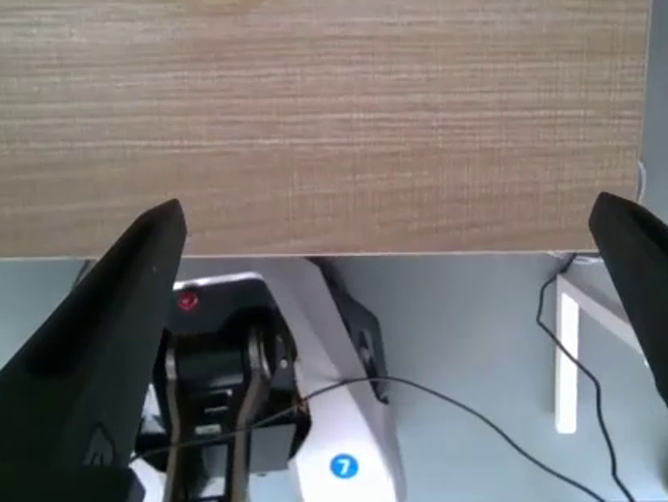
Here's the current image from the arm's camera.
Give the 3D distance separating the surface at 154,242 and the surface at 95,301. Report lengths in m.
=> 0.021 meters
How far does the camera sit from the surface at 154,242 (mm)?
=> 111 millimeters
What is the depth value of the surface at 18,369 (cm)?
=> 7.8 centimeters
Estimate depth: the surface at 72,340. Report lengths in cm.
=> 8.4 centimeters
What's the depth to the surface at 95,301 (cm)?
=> 9.3 centimeters
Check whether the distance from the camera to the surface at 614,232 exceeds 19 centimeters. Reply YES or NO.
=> NO
